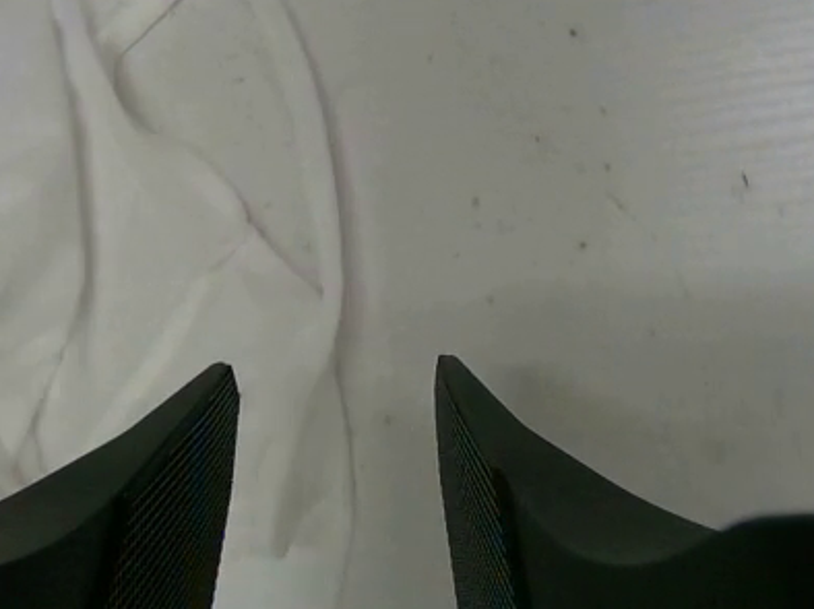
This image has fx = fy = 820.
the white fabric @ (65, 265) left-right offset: left 3.5 in
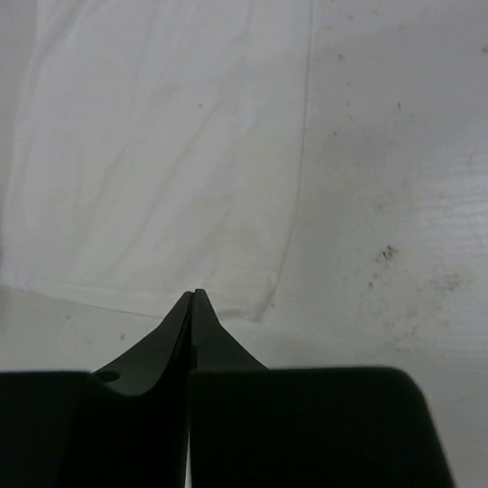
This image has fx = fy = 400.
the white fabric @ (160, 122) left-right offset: left 1.2 in
